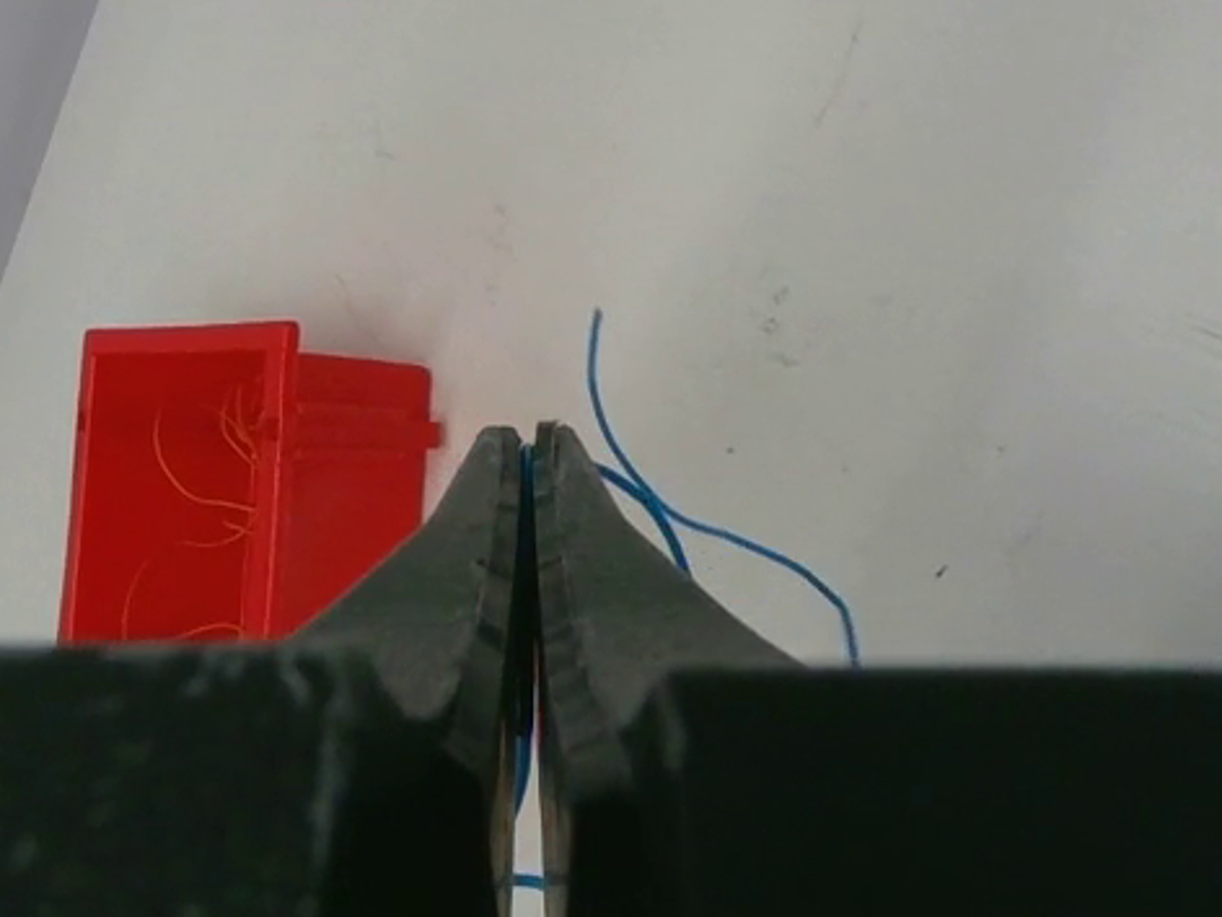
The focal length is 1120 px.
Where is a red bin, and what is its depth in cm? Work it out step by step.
Pixel: (213, 534)
Opposite edges: (73, 481), (423, 481)
Apparent size = 423 − 73 = 350 px
True size ≈ 13.4 cm
Depth = focal length × true size ÷ apparent size = 1120 × 13.4 ÷ 350 = 42.9 cm
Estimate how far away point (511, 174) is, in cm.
41.6
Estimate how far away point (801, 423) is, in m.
0.334
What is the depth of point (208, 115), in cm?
53.1
